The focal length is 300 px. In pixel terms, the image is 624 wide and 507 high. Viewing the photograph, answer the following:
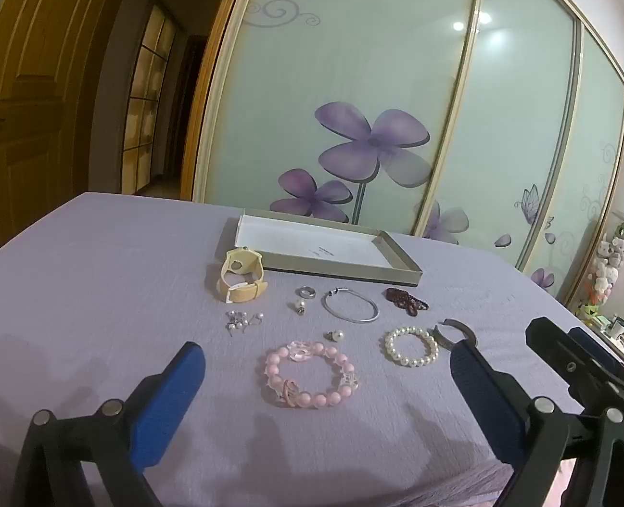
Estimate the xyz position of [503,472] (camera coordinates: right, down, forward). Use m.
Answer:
(0.160, 0.186, 0.158)

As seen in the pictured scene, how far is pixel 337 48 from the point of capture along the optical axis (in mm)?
786

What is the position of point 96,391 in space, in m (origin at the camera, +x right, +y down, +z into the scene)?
(-0.172, 0.106, 0.168)

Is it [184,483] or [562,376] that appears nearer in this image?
[562,376]

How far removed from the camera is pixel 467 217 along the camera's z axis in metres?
1.185

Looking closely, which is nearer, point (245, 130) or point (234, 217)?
point (234, 217)

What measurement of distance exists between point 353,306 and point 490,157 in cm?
111.3

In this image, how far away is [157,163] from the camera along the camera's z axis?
3.286 m

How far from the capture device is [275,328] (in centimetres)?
30.1

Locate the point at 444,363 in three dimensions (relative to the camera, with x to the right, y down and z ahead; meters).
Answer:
(0.149, 0.125, 0.296)

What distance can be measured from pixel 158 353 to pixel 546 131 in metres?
1.703

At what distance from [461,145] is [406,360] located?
3.410ft

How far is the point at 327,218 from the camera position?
1.045 m

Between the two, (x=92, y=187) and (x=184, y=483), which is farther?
(x=92, y=187)

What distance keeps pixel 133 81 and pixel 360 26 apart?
2276mm

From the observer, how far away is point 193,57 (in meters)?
2.958

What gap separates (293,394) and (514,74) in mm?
1449

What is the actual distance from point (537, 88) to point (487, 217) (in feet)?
2.395

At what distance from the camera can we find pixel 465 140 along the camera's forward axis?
1.010 m

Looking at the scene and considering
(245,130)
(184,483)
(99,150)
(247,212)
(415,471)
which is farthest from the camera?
(99,150)

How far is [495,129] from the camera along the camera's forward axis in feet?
3.301

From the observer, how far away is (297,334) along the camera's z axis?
0.301 metres

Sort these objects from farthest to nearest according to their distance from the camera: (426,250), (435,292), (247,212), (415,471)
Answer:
(426,250), (247,212), (435,292), (415,471)
